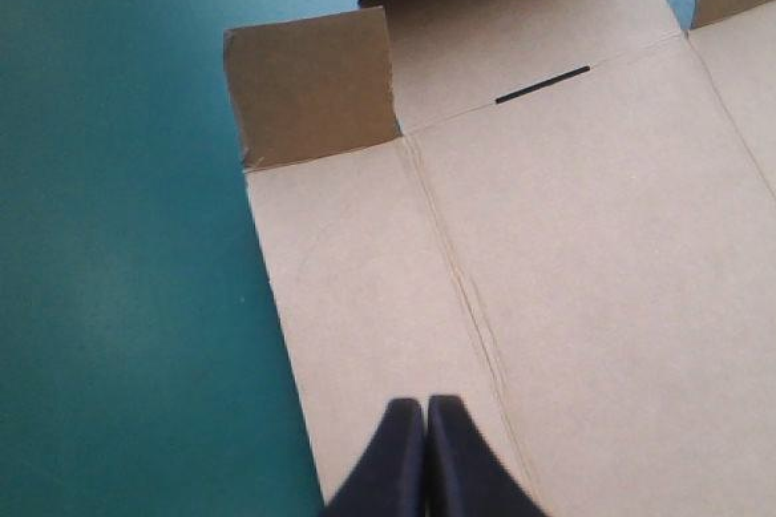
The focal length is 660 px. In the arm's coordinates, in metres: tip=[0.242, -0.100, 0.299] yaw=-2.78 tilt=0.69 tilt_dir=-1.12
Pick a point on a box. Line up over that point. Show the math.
Box: at (598, 293)
Spot straight below the gripper: (460, 476)
Offset right in the image ~ 0.078 m
Offset up in the image ~ 0.092 m
Image right, in the arm's axes = (cos(yaw), sin(yaw)) = (cos(-2.78), sin(-2.78)) = (-0.935, -0.354)
Image up, in the arm's axes = (-sin(yaw), cos(yaw)) = (0.354, -0.935)
Move = offset right * image right + offset up * image up = 0.078 * (-0.935, -0.354) + 0.092 * (0.354, -0.935) = (-0.040, -0.114) m
Goal = tip + move = (0.242, -0.100) + (-0.040, -0.114) = (0.202, -0.214) m
Distance to move = sqrt((-0.040)**2 + (-0.114)**2) = 0.121 m
Lined up before moving (within 0.02 m)? 0.121 >= 0.02, so no
